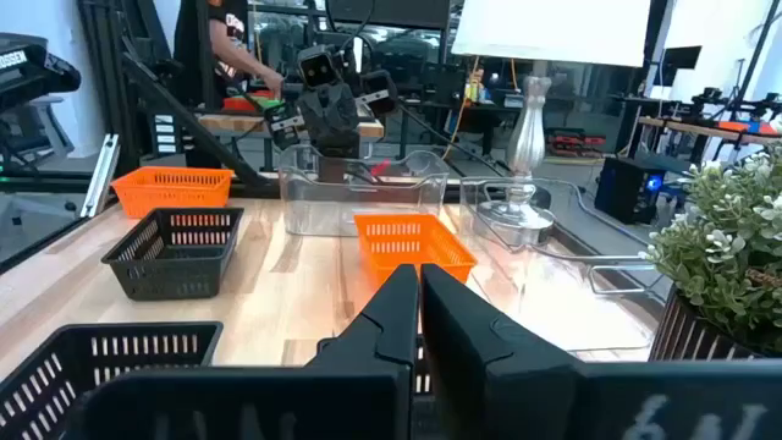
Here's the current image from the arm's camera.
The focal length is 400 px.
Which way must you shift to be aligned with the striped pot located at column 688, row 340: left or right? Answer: Going by the photo, right.
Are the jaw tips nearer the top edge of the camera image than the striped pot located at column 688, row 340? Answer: Yes.
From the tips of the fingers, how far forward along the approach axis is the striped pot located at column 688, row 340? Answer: About 0.094 m, forward only.
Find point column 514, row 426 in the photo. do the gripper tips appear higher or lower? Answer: The gripper tips are higher in the photo.
